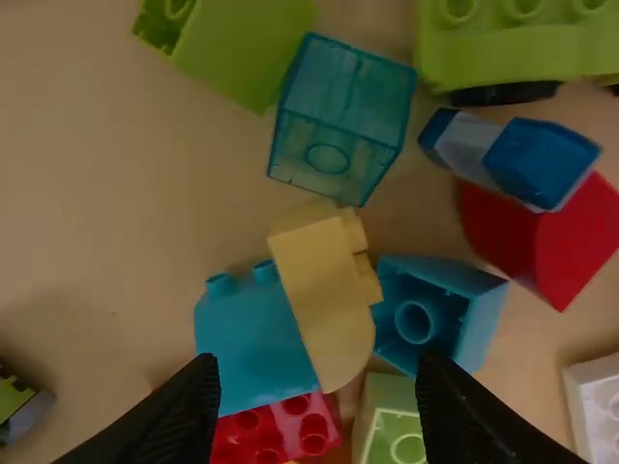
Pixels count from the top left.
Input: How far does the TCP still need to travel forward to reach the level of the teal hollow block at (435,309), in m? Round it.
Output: Estimated 0.02 meters.
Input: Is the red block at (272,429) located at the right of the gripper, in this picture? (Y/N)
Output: N.
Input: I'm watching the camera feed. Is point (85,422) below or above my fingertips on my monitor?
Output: In the camera image, point (85,422) is below the fingertips.
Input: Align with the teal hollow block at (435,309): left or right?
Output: The answer is right.
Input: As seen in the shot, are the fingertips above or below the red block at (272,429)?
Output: In the shot, the fingertips are above the red block at (272,429).
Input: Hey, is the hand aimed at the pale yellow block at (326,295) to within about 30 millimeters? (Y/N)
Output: Y.
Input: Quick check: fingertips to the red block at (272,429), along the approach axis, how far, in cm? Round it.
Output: Around 1 centimeter forward.
